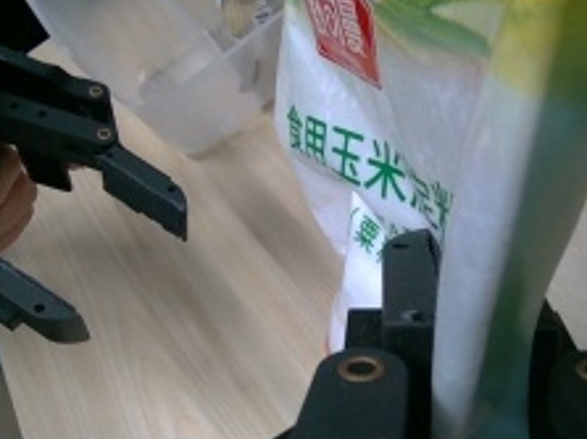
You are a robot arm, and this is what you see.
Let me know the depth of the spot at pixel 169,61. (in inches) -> 18.1 inches
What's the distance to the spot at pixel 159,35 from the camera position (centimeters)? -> 44.7 centimeters
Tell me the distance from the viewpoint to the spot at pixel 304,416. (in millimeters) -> 63 millimeters
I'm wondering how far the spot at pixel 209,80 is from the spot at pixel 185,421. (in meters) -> 0.184 meters
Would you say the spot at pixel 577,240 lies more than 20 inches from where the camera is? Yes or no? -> no
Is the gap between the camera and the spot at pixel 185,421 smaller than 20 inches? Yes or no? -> yes
